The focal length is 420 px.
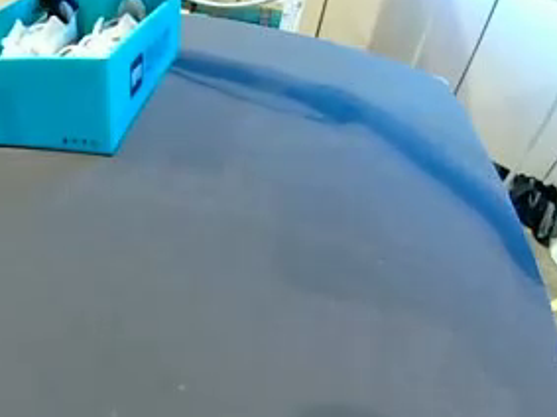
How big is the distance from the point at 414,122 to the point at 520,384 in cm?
52.6

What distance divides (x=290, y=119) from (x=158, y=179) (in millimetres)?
263

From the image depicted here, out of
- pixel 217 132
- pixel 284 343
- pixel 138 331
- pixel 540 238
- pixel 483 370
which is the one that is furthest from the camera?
pixel 540 238

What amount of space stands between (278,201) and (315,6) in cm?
199.1

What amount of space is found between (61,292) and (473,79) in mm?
2317

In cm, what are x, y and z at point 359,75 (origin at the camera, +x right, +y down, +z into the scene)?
(18.4, -30.3, 89.4)

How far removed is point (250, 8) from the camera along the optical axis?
1.997 meters

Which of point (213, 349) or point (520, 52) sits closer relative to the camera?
point (213, 349)

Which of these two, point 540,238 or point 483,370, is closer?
point 483,370

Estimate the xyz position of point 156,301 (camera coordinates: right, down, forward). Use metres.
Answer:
(-0.112, 0.084, 0.363)

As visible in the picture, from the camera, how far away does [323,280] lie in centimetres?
43.1

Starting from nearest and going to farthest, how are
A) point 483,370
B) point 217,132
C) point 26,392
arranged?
point 26,392
point 483,370
point 217,132

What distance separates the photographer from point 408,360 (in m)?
0.382

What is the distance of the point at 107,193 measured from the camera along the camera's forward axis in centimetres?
45.4

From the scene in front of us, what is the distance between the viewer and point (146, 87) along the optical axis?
0.597m

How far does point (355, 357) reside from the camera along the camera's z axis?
1.217 feet

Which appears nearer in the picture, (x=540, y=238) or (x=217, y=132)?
(x=217, y=132)

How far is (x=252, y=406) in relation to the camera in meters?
0.312

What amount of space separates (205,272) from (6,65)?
1.138 ft

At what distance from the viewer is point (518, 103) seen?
2.052 meters

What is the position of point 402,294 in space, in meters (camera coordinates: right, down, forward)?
(0.140, 0.089, 0.445)

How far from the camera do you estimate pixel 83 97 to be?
1.461ft

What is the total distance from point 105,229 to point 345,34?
211.4 centimetres
